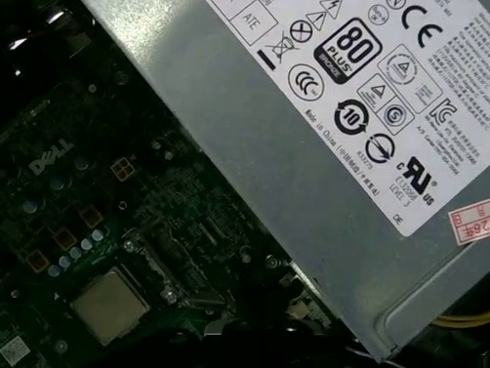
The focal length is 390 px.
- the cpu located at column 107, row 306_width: 3.3 centimeters
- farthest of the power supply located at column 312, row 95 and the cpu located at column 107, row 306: The cpu
